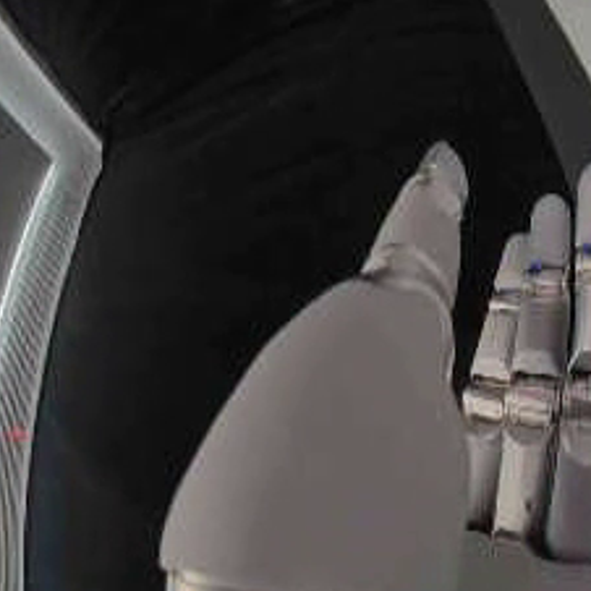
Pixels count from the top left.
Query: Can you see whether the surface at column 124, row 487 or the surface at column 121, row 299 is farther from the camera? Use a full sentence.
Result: Looking at the surface at column 124, row 487 and the surface at column 121, row 299, the one further back is the surface at column 121, row 299.
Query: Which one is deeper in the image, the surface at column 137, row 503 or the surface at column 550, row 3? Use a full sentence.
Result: Given the surface at column 550, row 3 and the surface at column 137, row 503, the farther one from the lens is the surface at column 137, row 503.
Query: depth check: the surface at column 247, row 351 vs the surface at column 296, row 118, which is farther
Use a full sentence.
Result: Given the surface at column 247, row 351 and the surface at column 296, row 118, the farther one from the lens is the surface at column 296, row 118.
